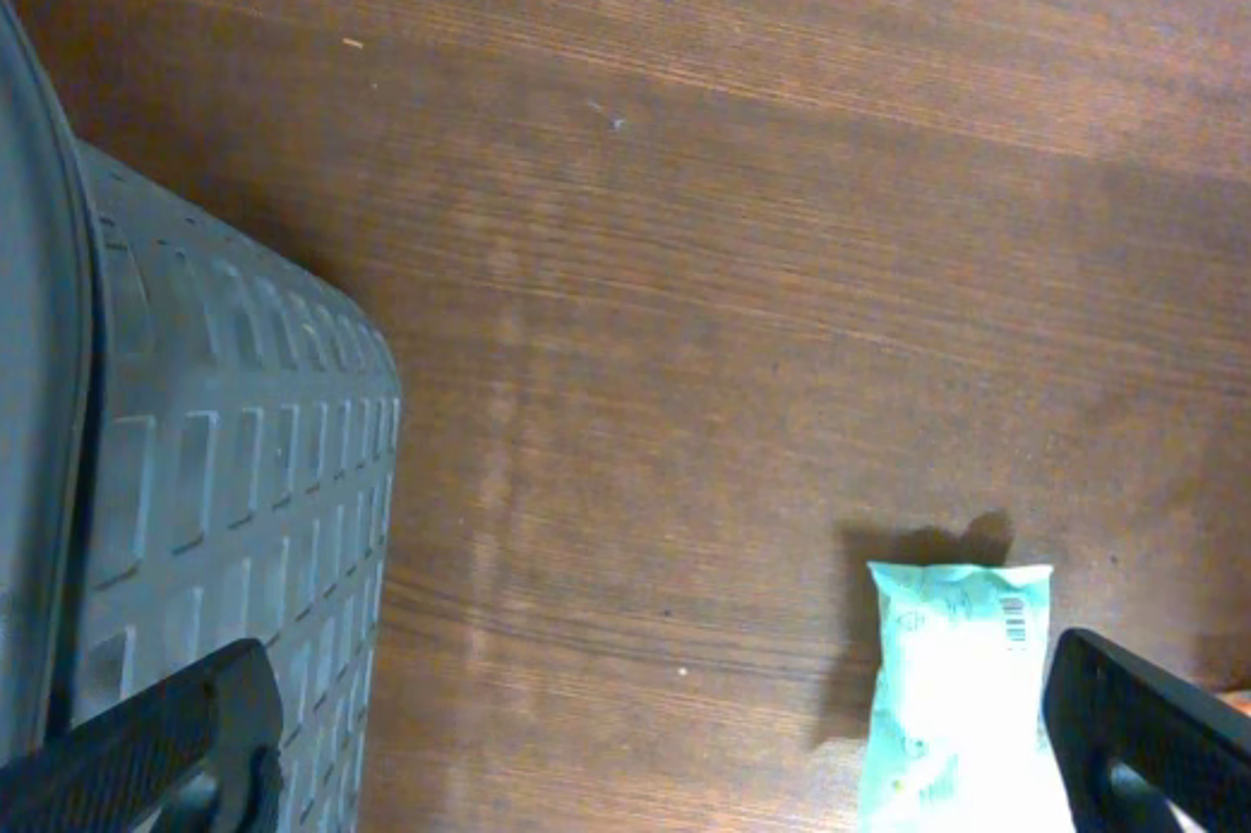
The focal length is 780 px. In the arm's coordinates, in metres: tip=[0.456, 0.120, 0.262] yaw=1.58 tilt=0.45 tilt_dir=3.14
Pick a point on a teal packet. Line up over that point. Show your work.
Teal packet: pixel (961, 774)
Spot straight below the gripper: (663, 468)
Error right in the picture ~ 0.133 m
Error up in the picture ~ -0.130 m
Picture right, in the arm's axes = (cos(yaw), sin(yaw)) = (cos(1.58), sin(1.58)) = (-0.009, 1.000)
Picture up, in the arm's axes = (-sin(yaw), cos(yaw)) = (-1.000, -0.009)
Move = error right * picture right + error up * picture up = 0.133 * (-0.009, 1.000) + (-0.130) * (-1.000, -0.009) = (0.129, 0.134) m
Goal = tip + move = (0.456, 0.120) + (0.129, 0.134) = (0.585, 0.254) m
Distance to move = sqrt(0.129**2 + 0.134**2) = 0.186 m
Lined up already (within 0.02 m)? 0.186 >= 0.02, so no
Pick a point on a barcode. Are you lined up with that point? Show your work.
Barcode: pixel (1014, 608)
Spot straight below the gripper: (663, 468)
Error right in the picture ~ 0.154 m
Error up in the picture ~ -0.056 m
Picture right, in the arm's axes = (cos(yaw), sin(yaw)) = (cos(1.58), sin(1.58)) = (-0.009, 1.000)
Picture up, in the arm's axes = (-sin(yaw), cos(yaw)) = (-1.000, -0.009)
Move = error right * picture right + error up * picture up = 0.154 * (-0.009, 1.000) + (-0.056) * (-1.000, -0.009) = (0.055, 0.155) m
Goal = tip + move = (0.456, 0.120) + (0.055, 0.155) = (0.511, 0.275) m
Distance to move = sqrt(0.055**2 + 0.155**2) = 0.164 m
Lined up (within 0.02 m)? 0.164 >= 0.02, so no
